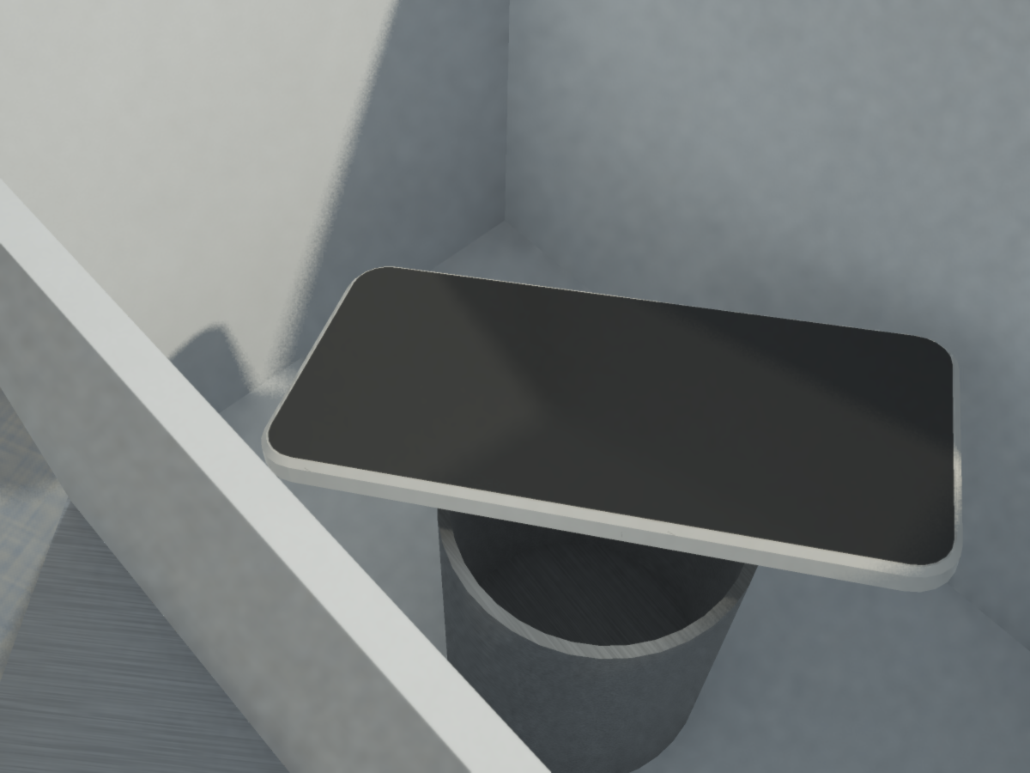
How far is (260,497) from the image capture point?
0.462 feet

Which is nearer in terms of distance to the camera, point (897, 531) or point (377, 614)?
point (377, 614)

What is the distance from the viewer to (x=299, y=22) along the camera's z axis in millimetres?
314

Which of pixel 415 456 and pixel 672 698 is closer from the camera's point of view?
pixel 415 456

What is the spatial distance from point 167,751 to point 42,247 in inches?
8.75

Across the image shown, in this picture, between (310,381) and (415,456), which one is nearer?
(415,456)

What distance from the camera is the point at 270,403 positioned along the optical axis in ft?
1.335

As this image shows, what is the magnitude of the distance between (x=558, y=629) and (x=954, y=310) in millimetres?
151

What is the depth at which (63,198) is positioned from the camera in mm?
295

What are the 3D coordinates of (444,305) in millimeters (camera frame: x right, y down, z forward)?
(-19, -22, 304)

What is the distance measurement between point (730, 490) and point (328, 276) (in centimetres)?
19.4

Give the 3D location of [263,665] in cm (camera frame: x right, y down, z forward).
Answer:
(-4.9, 5.4, 22.1)

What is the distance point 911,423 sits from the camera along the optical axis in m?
0.265

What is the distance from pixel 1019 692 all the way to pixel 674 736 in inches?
4.35

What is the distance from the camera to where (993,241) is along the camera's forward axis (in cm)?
27.9

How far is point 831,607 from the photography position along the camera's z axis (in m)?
0.368

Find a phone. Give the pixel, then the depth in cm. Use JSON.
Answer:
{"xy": [636, 423], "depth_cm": 26.9}

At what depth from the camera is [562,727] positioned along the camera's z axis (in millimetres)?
294
